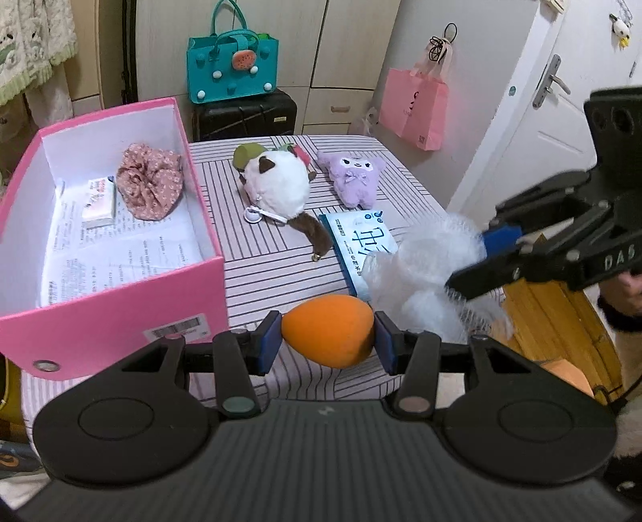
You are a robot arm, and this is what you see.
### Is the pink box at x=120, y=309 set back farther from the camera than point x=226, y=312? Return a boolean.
false

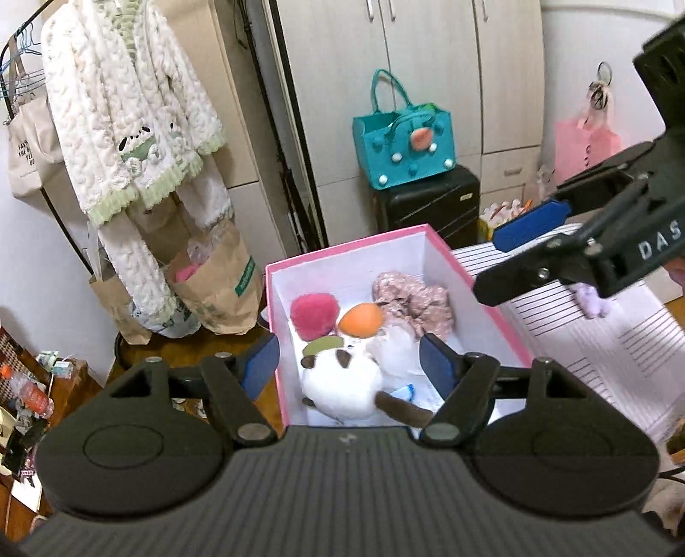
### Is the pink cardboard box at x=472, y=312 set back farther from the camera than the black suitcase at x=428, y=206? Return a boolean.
false

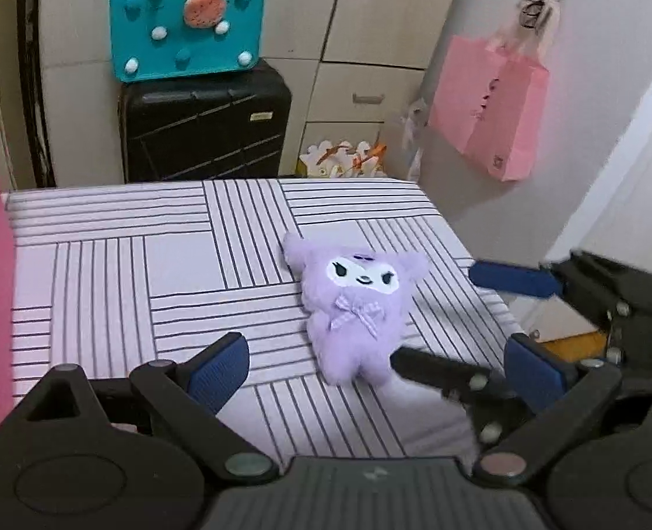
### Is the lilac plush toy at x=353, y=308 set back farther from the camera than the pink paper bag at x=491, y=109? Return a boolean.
false

